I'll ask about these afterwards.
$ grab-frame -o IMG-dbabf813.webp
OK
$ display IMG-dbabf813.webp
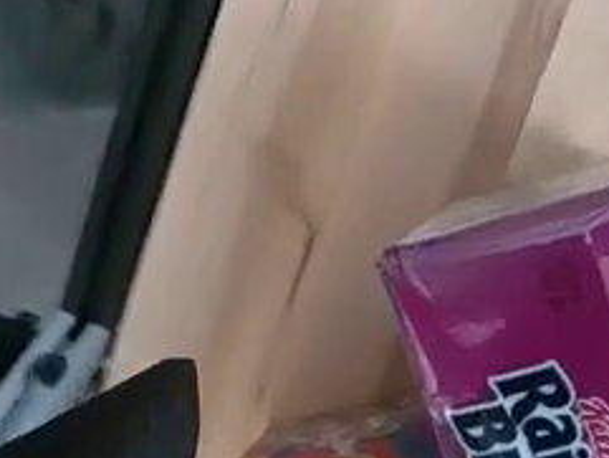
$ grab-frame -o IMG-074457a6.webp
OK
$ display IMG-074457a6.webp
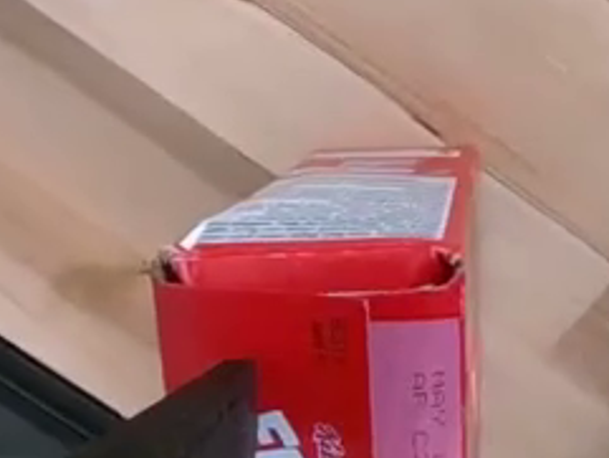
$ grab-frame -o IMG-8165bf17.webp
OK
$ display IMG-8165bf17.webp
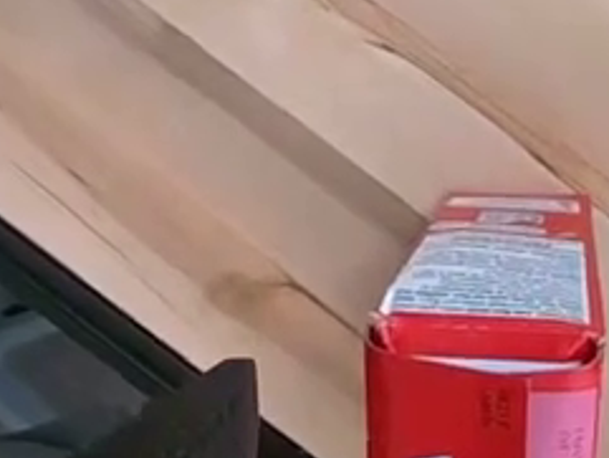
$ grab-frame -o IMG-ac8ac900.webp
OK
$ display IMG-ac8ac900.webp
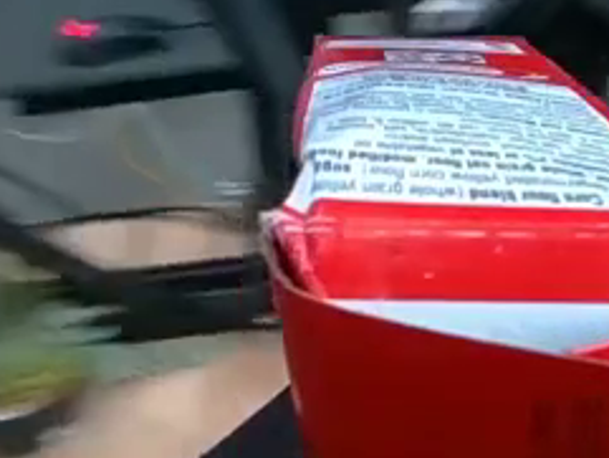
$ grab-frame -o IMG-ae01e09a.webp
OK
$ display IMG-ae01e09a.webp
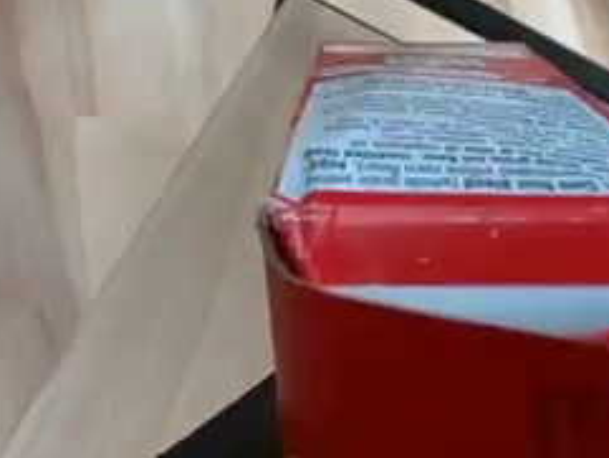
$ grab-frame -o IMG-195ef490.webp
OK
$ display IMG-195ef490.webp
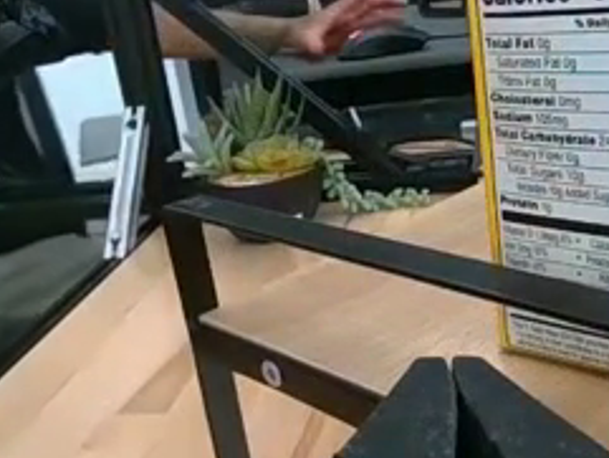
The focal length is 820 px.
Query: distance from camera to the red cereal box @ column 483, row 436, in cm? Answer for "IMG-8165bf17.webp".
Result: 13.9 centimetres
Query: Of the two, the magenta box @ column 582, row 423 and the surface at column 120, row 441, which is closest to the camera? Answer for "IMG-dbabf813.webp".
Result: the surface at column 120, row 441
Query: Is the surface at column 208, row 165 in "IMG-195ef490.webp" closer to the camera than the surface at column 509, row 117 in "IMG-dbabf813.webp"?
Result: no
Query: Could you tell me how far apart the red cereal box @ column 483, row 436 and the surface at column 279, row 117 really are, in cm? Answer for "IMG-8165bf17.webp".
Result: 15.1 centimetres
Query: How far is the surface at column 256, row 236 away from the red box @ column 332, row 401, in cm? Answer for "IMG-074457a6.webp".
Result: 2.4 centimetres
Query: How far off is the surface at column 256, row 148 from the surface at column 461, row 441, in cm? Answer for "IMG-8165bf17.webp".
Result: 15.1 centimetres
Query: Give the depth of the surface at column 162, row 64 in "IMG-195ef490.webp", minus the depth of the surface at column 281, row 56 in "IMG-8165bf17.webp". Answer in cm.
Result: 53.4 centimetres
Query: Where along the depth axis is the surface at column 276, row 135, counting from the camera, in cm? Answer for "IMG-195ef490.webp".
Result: 72.9 centimetres
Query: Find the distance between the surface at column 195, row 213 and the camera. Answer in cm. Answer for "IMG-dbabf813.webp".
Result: 25.9 centimetres
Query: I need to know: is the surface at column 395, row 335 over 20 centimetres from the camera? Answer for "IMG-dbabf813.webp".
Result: yes
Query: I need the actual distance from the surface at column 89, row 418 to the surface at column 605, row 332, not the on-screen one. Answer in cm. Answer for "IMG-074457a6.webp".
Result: 16.3 centimetres
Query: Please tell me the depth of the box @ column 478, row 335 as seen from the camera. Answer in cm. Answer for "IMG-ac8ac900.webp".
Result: 5.8 centimetres
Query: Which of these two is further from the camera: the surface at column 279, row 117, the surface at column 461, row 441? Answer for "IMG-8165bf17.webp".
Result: the surface at column 279, row 117
